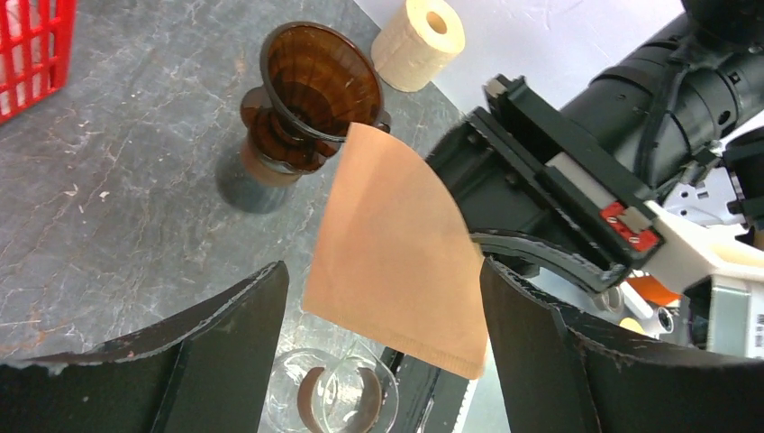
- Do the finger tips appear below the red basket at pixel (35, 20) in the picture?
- Yes
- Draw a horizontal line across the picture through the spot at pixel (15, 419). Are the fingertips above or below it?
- Above
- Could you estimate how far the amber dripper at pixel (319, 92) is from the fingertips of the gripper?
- Around 26.1 centimetres
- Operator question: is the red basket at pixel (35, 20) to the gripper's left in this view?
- Yes
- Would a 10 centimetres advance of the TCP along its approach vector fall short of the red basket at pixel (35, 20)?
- Yes
